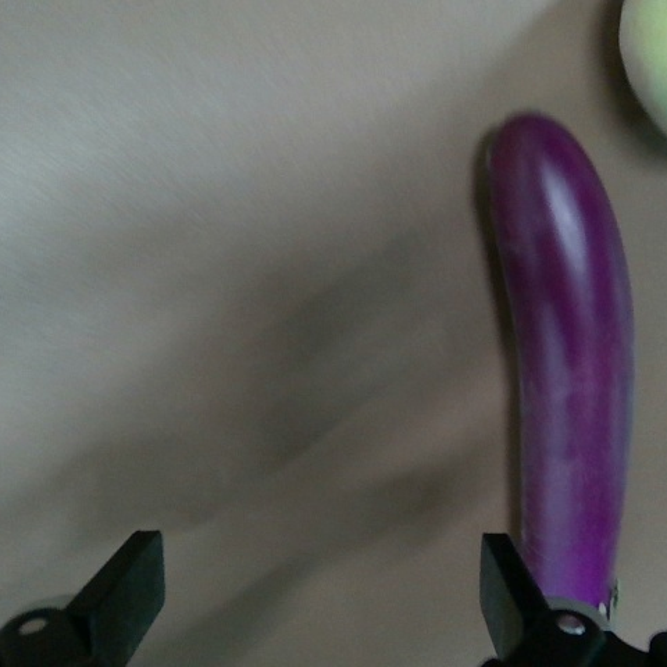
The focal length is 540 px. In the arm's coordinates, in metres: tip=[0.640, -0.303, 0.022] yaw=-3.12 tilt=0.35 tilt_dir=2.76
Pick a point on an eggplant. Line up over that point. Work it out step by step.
Eggplant: at (570, 355)
Where the gripper would land: (302, 495)
Offset right in the picture ≈ 0.086 m
Offset up in the picture ≈ 0.050 m
Picture right, in the arm's axes = (cos(yaw), sin(yaw)) = (cos(-3.12), sin(-3.12)) = (-1.000, -0.022)
Picture up, in the arm's axes = (-sin(yaw), cos(yaw)) = (0.022, -1.000)
Move = offset right · picture right + offset up · picture up = 0.086 · (-1.000, -0.022) + 0.050 · (0.022, -1.000) = (-0.085, -0.052) m
Goal = tip + move = (0.640, -0.303) + (-0.085, -0.052) = (0.555, -0.355) m
Length of the move = √((-0.085)² + (-0.052)²) = 0.100 m
Lined up before moving (within 0.02 m)? 0.100 ≥ 0.02, so no
